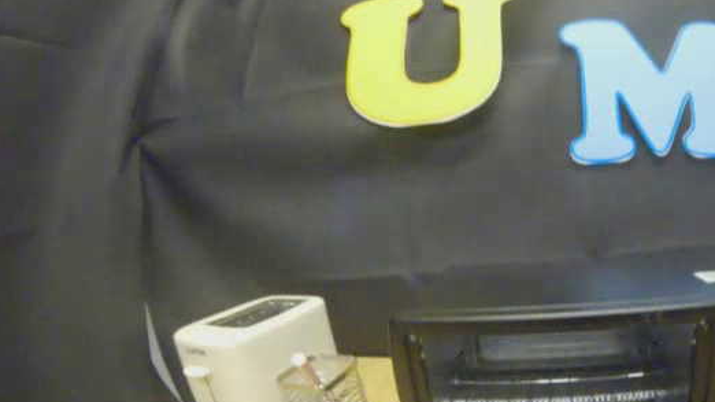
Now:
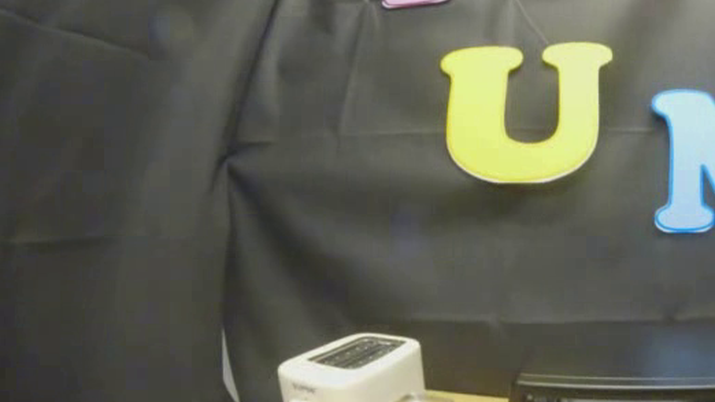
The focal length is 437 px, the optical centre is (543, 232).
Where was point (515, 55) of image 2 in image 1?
[415, 1]
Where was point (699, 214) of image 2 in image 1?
[618, 143]
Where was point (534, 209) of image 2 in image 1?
[443, 152]
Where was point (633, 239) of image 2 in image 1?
[549, 175]
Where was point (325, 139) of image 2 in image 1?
[231, 106]
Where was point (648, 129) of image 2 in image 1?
[558, 61]
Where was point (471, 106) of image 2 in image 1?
[371, 53]
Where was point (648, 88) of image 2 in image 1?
[556, 22]
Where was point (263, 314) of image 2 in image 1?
[182, 293]
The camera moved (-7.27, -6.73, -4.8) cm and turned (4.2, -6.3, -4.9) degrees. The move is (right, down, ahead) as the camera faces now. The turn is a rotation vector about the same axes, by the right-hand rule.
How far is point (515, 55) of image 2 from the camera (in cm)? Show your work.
In image 1: (415, 1)
Lens distortion: too large to triangulate
Estimated depth: about 86.5 cm
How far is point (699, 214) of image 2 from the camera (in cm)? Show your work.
In image 1: (618, 143)
Lens distortion: too large to triangulate
Estimated depth: about 82.6 cm
